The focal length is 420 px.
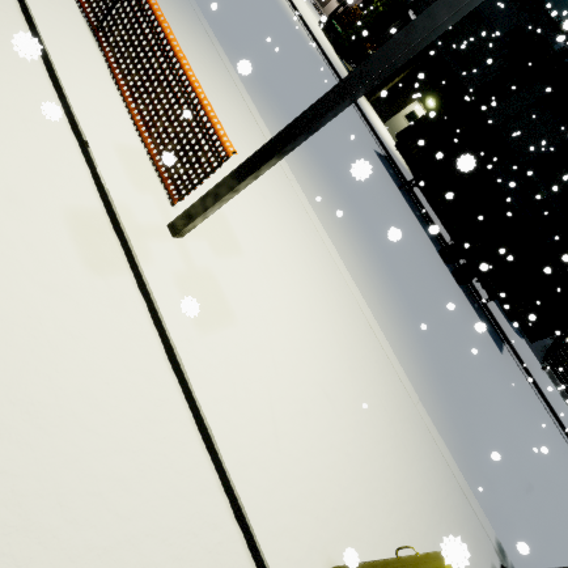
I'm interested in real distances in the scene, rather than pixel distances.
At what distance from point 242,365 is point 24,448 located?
2.36 m

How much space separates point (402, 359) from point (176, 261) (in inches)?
257

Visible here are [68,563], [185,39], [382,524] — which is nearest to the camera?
[68,563]

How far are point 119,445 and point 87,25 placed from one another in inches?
219

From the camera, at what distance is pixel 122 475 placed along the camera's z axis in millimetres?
3243

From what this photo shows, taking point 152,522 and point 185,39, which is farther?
point 185,39

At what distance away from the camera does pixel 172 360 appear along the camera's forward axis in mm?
4098

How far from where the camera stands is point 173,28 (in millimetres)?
7818

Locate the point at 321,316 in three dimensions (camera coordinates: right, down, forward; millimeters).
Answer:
(563, 482, 6886)

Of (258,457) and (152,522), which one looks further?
(258,457)

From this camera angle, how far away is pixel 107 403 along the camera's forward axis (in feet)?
11.1

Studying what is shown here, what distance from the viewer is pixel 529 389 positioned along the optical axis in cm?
2051

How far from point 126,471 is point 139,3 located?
5395 millimetres

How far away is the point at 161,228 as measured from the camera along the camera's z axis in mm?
4691

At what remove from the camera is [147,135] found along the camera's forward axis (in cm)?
532

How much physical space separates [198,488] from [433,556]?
206 centimetres

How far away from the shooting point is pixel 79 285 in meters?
3.64

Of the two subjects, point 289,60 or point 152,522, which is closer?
point 152,522

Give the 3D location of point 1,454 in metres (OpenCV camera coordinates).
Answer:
(-1.82, 1.09, 2.64)

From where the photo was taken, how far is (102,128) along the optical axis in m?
4.65

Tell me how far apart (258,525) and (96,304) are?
2.44 m

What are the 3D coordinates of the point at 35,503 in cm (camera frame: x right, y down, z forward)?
(-161, 141, 270)

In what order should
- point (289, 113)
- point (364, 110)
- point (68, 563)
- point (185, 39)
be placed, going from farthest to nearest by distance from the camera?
point (364, 110)
point (289, 113)
point (185, 39)
point (68, 563)
